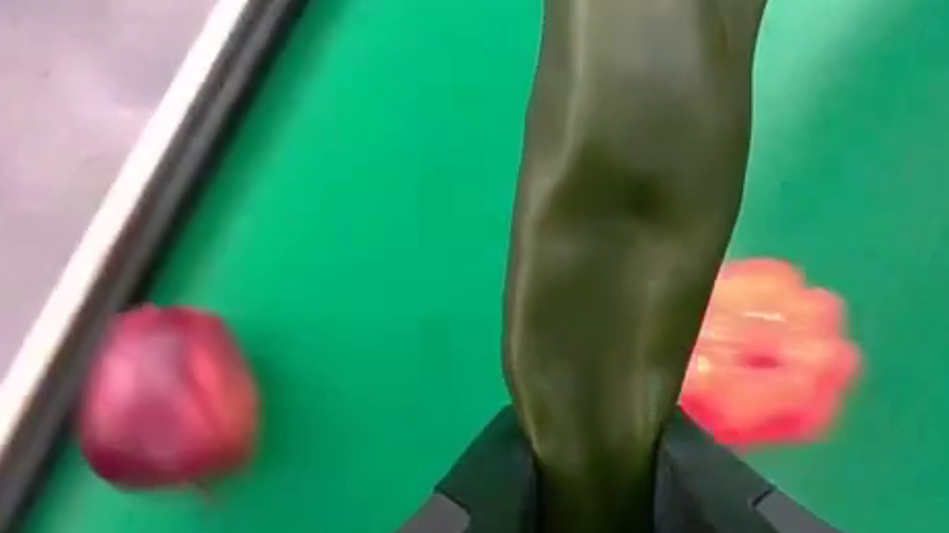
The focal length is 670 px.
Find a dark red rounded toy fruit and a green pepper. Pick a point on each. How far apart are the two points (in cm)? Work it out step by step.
Dark red rounded toy fruit: pixel (171, 402), depth ≈ 25.1 cm
Green pepper: pixel (637, 118), depth ≈ 7.7 cm
Difference across the image ≈ 15.5 cm
Depth difference = 25.1 − 7.7 = 17.4 cm
Straight-line distance = √(difference across the image² + depth difference²) = √(15.5² + 17.4²) = 23.3 cm
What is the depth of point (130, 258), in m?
0.31
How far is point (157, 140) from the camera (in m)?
0.31
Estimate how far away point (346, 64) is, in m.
0.33
